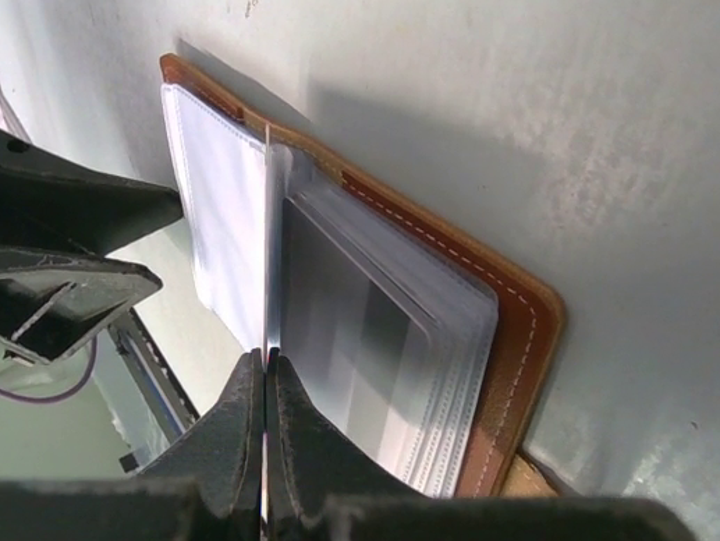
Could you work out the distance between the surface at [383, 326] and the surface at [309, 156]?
4.6 centimetres
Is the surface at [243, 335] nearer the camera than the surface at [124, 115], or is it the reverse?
the surface at [243, 335]
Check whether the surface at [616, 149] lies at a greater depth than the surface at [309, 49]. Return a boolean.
false
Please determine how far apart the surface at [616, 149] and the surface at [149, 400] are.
50.4 centimetres
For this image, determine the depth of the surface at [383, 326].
12.8 centimetres
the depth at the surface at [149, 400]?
51.9 centimetres
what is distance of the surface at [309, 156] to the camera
14.5 centimetres
